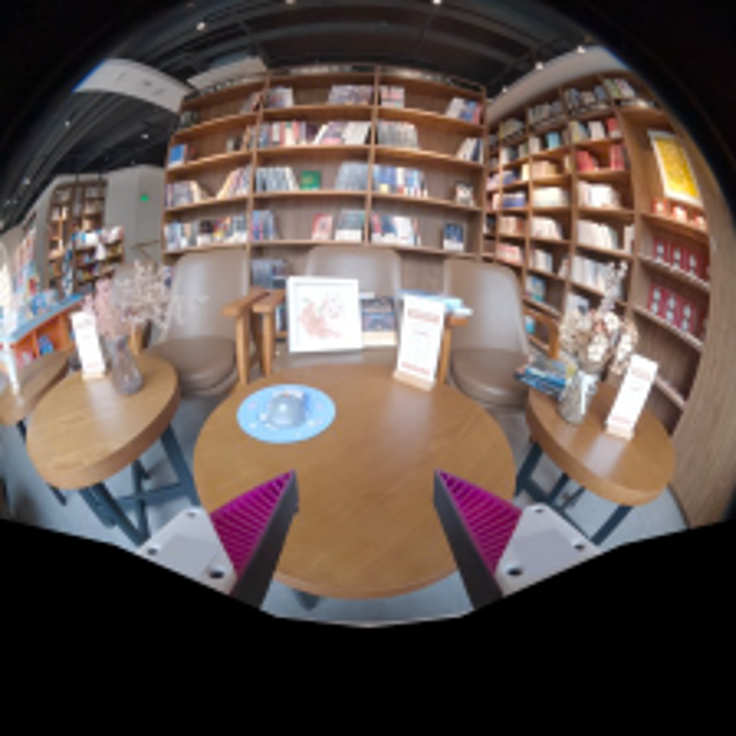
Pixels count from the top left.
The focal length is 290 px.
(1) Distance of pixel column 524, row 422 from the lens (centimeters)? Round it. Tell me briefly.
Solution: Pixel column 524, row 422 is at a depth of 156 cm.
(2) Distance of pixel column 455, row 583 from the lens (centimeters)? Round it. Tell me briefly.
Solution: Pixel column 455, row 583 is at a depth of 66 cm.
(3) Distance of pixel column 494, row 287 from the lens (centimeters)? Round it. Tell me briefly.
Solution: Pixel column 494, row 287 is at a depth of 128 cm.
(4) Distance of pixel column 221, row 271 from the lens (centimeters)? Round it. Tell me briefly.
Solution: Pixel column 221, row 271 is at a depth of 118 cm.
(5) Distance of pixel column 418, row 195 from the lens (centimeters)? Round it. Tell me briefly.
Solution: Pixel column 418, row 195 is at a depth of 178 cm.
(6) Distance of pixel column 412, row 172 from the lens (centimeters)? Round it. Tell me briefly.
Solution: Pixel column 412, row 172 is at a depth of 169 cm.
